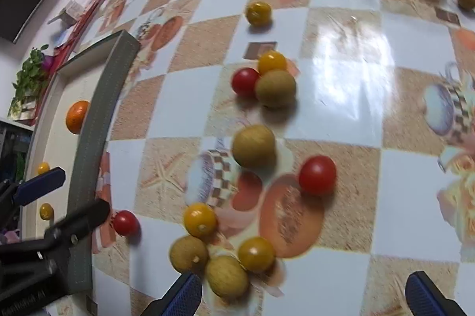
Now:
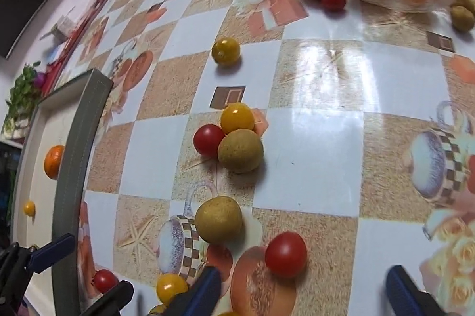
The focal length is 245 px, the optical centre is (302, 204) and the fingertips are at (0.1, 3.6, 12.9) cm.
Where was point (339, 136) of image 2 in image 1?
[362, 82]
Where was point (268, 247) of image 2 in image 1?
[300, 169]
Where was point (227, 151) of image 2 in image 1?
[266, 84]
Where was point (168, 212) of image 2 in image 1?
[199, 148]
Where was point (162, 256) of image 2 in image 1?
[190, 190]
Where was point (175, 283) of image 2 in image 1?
[204, 210]
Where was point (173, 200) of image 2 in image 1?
[204, 136]
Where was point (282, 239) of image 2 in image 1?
[314, 161]
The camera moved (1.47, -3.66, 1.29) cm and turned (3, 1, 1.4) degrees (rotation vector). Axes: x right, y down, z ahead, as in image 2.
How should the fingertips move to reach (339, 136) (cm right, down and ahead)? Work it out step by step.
In image 1: (362, 82)
Lens distortion: too large to triangulate
Estimated depth ≈ 14.3 cm
Right of the camera = (x - centre x) × depth / focal length = (339 - 302) × 14.3 / 245 = 2.2 cm
Down from the camera = (y - centre y) × depth / focal length = (136 - 204) × 14.3 / 245 = -4.0 cm
From the fingertips = (right, down, depth) - fingertips = (2.2, -4.0, 14.3) - (0.1, 3.6, 12.9) = (2.1, -7.6, 1.4) cm
Between the fingers? no
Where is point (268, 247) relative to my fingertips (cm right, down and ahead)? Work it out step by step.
In image 1: (300, 169)
Lens distortion: small
Corrected for the turn = (300, 169) rotated by (-3, -1, -1.4) degrees = (295, 182)
Parallax in y = 182 - 247 = -65 px
Pixels from centre = 182 - 204 = -22 px
Depth = (focal length × move down - pixels from centre × move ahead) / parallax = (245 × (-3.66) - (-22) × 1.29) / (-65) = (-896.7 - (-28.38)) / (-65) = -868.32 / (-65) = 13.4 cm
Right of the camera = (x - centre x) × depth / focal length = (268 - 302) × 13.4 / 245 = -1.9 cm
Down from the camera = (y - centre y) × depth / focal length = (247 - 204) × 13.4 / 245 = 2.4 cm
From the fingertips = (right, down, depth) - fingertips = (-1.9, 2.4, 13.4) - (0.1, 3.6, 12.9) = (-2.0, -1.2, 0.5) cm
Between the fingers? maybe
